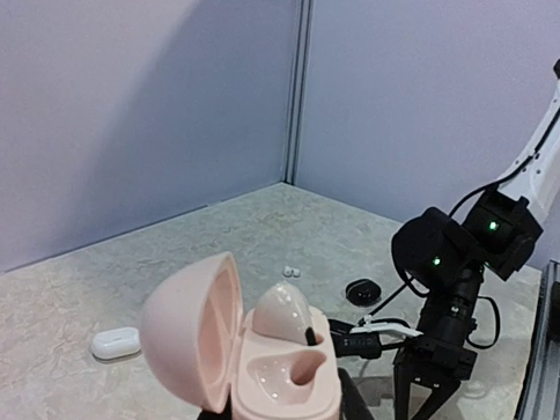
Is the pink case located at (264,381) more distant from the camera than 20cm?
No
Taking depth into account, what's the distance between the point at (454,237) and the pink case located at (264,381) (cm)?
33.2
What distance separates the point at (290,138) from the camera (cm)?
108.7
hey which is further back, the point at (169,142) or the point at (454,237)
point at (169,142)
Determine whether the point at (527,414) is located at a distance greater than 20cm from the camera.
Yes
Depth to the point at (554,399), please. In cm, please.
38.9
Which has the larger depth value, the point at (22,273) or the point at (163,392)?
point at (22,273)
